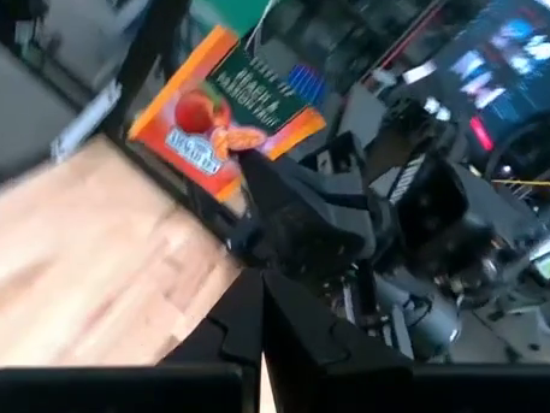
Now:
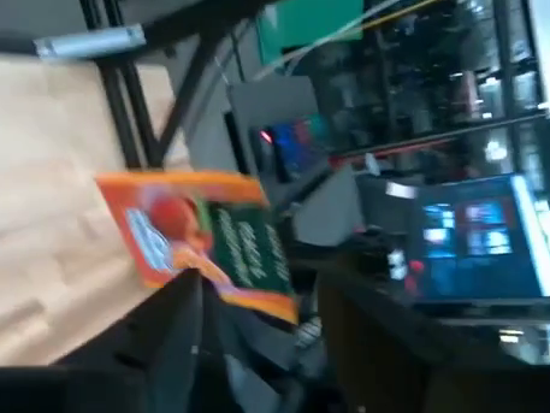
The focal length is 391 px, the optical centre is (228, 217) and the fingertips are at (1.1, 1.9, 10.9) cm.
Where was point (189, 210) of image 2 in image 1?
[199, 96]
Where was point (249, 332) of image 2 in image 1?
[312, 181]
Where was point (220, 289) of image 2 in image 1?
[263, 149]
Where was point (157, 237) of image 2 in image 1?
[195, 142]
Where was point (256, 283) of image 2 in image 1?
[280, 116]
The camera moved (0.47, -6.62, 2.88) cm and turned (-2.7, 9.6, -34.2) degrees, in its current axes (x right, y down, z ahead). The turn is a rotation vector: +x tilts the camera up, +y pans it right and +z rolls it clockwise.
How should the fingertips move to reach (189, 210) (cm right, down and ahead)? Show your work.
In image 1: (199, 96)
Lens distortion: small
With the camera's turn undone = (199, 96) rotated by (2.7, -9.6, 34.2) degrees = (216, 61)
Shift in y = 61 - 210 = -149 px
Pixels from centre = 61 - 217 = -156 px
Depth = (focal length * move down - pixels from centre * move ahead) / shift = (391 * (-6.62) - (-156) * 2.88) / (-149) = (-2588.42 - (-449.28)) / (-149) = -2139.14 / (-149) = 14.4 cm
Right of the camera = (x - centre x) * depth / focal length = (189 - 228) * 14.4 / 391 = -1.4 cm
Down from the camera = (y - centre y) * depth / focal length = (210 - 217) * 14.4 / 391 = -0.3 cm
Offset = (right, down, depth) - fingertips = (-1.4, -0.3, 14.4) - (1.1, 1.9, 10.9) = (-2.5, -2.2, 3.5) cm
Between the fingers? no
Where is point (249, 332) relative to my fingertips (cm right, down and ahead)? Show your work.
In image 1: (312, 181)
Lens distortion: small
With the camera's turn undone = (312, 181) rotated by (2.7, -9.6, 34.2) degrees = (260, 198)
Shift in y = 198 - 332 = -134 px
Pixels from centre = 198 - 217 = -19 px
Depth = (focal length * move down - pixels from centre * move ahead) / shift = (391 * (-6.62) - (-19) * 2.88) / (-134) = (-2588.42 - (-54.72)) / (-134) = -2533.7 / (-134) = 18.9 cm
Right of the camera = (x - centre x) * depth / focal length = (249 - 228) * 18.9 / 391 = 1.0 cm
Down from the camera = (y - centre y) * depth / focal length = (332 - 217) * 18.9 / 391 = 5.6 cm
Offset = (right, down, depth) - fingertips = (1.0, 5.6, 18.9) - (1.1, 1.9, 10.9) = (-0.1, 3.7, 8.0) cm
Between the fingers? no
